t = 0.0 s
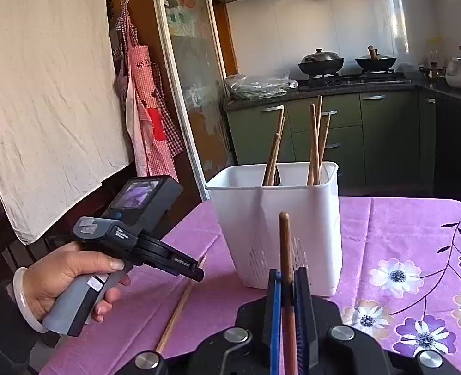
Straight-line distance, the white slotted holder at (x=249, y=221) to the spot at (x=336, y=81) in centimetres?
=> 178 cm
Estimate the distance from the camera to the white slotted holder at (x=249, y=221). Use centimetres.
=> 32 cm
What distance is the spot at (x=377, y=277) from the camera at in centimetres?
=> 32 cm
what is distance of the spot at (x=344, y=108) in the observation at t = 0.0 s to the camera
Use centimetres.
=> 165 cm
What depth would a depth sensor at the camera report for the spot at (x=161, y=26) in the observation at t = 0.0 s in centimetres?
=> 116 cm
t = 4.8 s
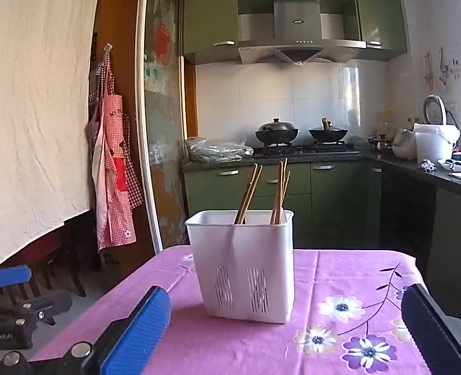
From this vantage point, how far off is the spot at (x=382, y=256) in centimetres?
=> 52 cm
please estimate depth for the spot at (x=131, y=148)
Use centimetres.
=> 141 cm
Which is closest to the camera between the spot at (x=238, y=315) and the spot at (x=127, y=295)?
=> the spot at (x=238, y=315)
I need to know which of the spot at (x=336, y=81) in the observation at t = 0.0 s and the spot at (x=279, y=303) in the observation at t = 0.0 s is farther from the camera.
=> the spot at (x=336, y=81) in the observation at t = 0.0 s
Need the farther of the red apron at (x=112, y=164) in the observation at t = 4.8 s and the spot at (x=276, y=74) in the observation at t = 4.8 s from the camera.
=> the spot at (x=276, y=74) in the observation at t = 4.8 s
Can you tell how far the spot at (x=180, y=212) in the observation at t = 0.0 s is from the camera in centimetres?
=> 159 cm
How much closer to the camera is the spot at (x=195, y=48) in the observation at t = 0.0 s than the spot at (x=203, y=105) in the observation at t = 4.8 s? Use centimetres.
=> 85 cm
